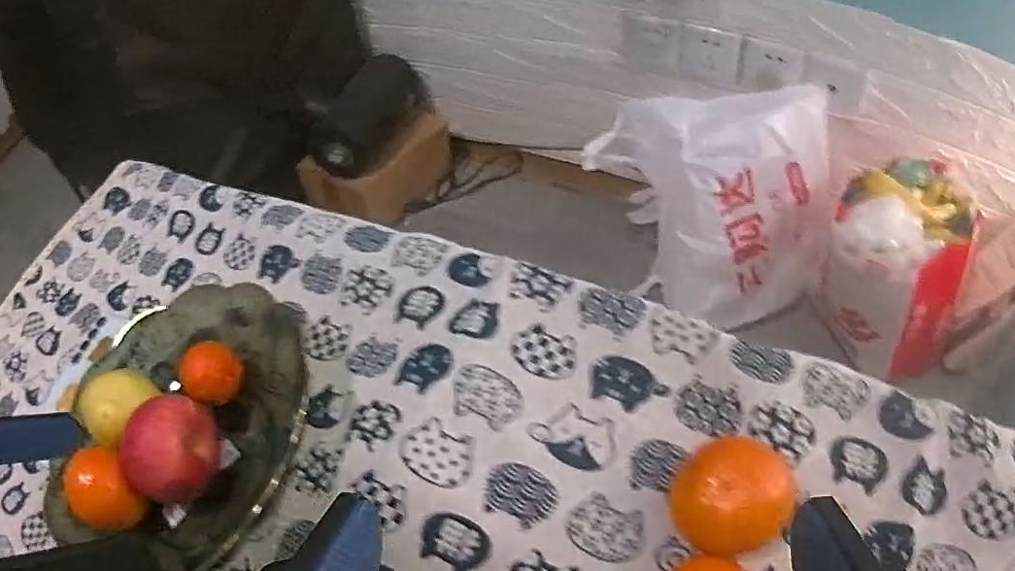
(1) Imagine looking back at the camera from the far side of the scene. Would the big round orange at pixel 733,492 be on your left or right compared to the red apple at pixel 172,453?
Solution: left
(2) Hit the big round orange at pixel 733,492 from its left side, as seen in the image: would it move toward the picture's middle?
Solution: no
